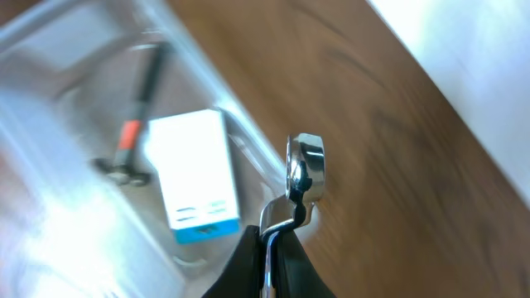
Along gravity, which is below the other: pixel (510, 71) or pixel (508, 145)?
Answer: pixel (508, 145)
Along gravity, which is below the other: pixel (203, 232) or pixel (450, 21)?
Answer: pixel (203, 232)
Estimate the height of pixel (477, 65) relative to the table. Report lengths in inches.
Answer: 2.8 in
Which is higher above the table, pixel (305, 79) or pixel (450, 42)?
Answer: pixel (450, 42)
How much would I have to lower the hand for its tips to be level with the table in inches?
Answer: 10.2 in
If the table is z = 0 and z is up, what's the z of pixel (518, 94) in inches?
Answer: 3.5 in
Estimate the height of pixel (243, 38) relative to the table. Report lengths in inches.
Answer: 0.0 in
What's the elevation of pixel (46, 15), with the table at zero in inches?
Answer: 4.0 in
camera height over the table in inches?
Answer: 14.0 in
